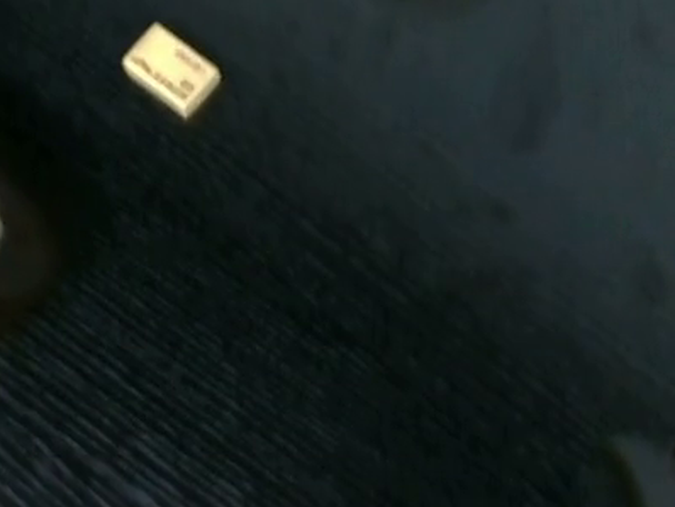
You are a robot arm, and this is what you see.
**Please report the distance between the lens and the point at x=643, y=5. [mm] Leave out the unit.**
445

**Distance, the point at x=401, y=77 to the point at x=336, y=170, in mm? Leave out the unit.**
49

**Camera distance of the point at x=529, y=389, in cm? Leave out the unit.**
41.1

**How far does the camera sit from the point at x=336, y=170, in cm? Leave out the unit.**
42.1

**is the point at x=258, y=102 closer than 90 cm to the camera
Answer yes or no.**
yes

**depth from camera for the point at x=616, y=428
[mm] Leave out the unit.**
411

